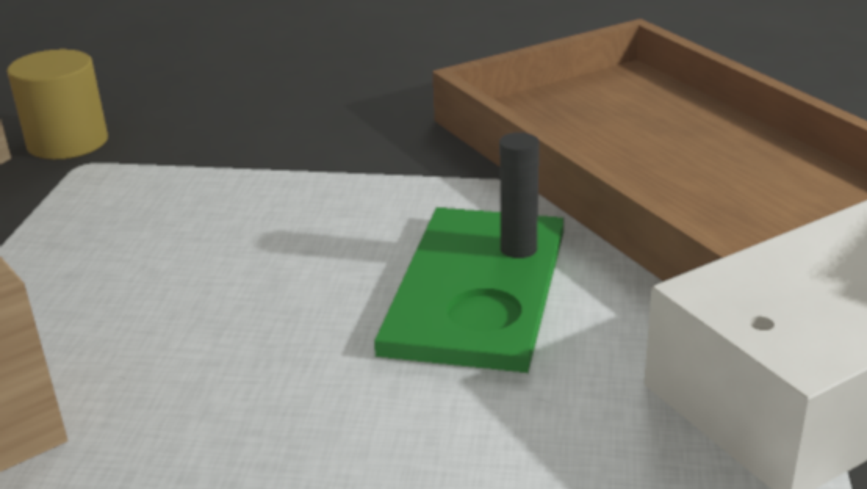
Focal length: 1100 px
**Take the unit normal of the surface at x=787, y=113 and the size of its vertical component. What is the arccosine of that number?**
90 deg

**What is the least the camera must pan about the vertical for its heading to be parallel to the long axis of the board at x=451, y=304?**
14 deg

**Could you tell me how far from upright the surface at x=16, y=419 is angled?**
0 deg

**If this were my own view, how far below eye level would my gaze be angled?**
31 deg

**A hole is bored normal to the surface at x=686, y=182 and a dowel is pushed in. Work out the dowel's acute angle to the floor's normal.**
0 deg

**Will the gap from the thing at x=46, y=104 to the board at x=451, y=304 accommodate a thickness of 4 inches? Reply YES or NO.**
YES

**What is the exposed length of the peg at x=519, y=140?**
2 inches

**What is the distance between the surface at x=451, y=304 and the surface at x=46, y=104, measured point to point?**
11 inches

